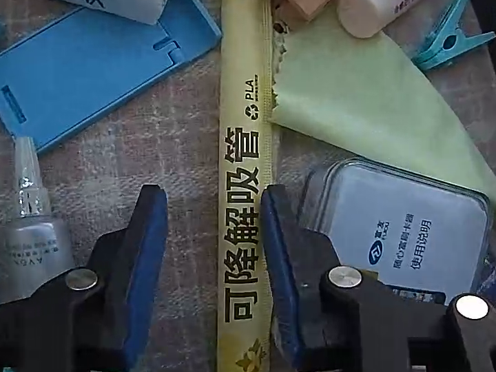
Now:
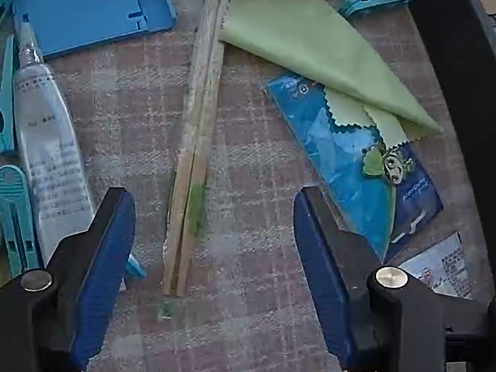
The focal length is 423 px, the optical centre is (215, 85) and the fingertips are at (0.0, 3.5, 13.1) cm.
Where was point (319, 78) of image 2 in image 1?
[394, 163]
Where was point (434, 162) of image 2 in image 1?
out of view
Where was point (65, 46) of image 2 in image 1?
[45, 140]
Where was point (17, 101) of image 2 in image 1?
out of view
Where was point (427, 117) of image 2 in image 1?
out of view
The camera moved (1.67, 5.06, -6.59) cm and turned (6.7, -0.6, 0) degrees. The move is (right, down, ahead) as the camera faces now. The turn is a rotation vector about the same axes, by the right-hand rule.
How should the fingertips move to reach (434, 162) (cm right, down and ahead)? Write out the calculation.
Match in image 1: out of view, so can't triangulate
Depth by eye ≈ 21.4 cm
Right of the camera ≈ 12.4 cm
Down from the camera ≈ 4.3 cm
Offset = (right, down, depth) − fingertips = (12.4, 4.3, 21.4) − (0.0, 3.5, 13.1) = (12.4, 0.8, 8.3) cm
Between the fingers? no
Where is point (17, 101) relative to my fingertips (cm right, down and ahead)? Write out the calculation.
Match in image 1: out of view, so can't triangulate
Depth by eye ≈ 16.1 cm
Right of the camera ≈ -8.2 cm
Down from the camera ≈ 0.7 cm
Offset = (right, down, depth) − fingertips = (-8.2, 0.7, 16.1) − (0.0, 3.5, 13.1) = (-8.2, -2.8, 3.0) cm
Between the fingers? no
